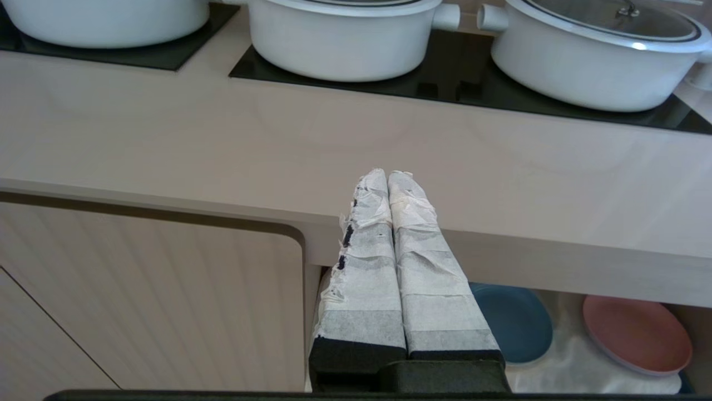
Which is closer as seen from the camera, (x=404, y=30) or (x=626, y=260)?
(x=626, y=260)

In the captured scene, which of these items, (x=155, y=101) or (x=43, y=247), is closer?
(x=43, y=247)

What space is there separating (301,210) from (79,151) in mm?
261

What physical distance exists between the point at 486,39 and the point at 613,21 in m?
0.234

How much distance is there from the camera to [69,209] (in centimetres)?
37.6

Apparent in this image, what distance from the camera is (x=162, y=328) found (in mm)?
536

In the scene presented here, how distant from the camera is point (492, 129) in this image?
52.1 cm

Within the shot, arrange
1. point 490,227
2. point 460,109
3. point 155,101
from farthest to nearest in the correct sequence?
1. point 460,109
2. point 155,101
3. point 490,227

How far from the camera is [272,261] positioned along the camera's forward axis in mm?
407

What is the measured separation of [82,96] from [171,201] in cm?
25.4

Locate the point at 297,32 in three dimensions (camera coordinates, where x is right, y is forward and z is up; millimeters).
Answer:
(-85, 521, 248)

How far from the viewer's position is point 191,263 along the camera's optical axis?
1.377 ft

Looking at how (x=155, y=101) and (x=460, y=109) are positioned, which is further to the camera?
(x=460, y=109)

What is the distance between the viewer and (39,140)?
1.333ft

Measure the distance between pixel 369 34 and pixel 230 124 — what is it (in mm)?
233

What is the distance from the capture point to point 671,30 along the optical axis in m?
0.576

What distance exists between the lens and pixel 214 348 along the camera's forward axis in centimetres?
57.2

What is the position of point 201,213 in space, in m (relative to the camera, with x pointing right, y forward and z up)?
(-0.160, 0.374, -0.009)

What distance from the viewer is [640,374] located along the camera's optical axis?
2.307 feet

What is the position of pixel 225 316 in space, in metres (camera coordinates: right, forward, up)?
(-0.180, 0.499, -0.153)

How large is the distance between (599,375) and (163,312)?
2.623ft

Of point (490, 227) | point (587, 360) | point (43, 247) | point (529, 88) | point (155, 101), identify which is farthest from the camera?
point (587, 360)

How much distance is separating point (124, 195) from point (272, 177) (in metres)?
0.146
